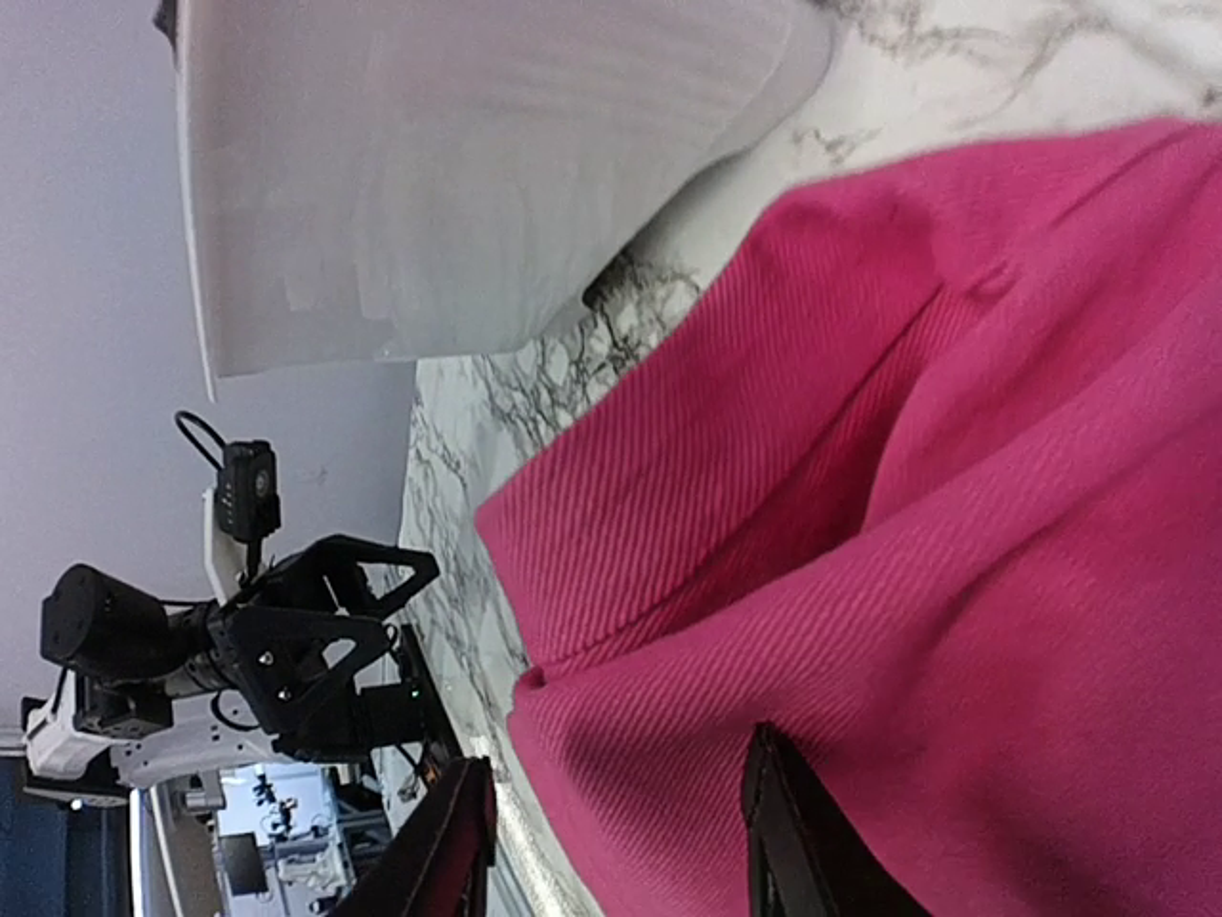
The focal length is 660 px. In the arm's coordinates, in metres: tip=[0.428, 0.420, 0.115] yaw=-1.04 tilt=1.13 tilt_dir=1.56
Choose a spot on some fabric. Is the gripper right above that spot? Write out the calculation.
Fabric: at (969, 333)
Going straight down, the gripper lands at: (635, 778)
Gap right in the picture ≈ 0.023 m
Gap up in the picture ≈ 0.075 m
Picture right, in the arm's axes = (cos(yaw), sin(yaw)) = (cos(-1.04), sin(-1.04)) = (0.506, -0.862)
Picture up, in the arm's axes = (-sin(yaw), cos(yaw)) = (0.862, 0.506)
Move = gap right × picture right + gap up × picture up = 0.023 × (0.506, -0.862) + 0.075 × (0.862, 0.506) = (0.076, 0.018) m
Target = tip + move = (0.428, 0.420) + (0.076, 0.018) = (0.504, 0.438) m
Distance to move = √(0.076² + 0.018²) = 0.078 m
Lined up (within 0.02 m)? 0.078 ≥ 0.02, so no
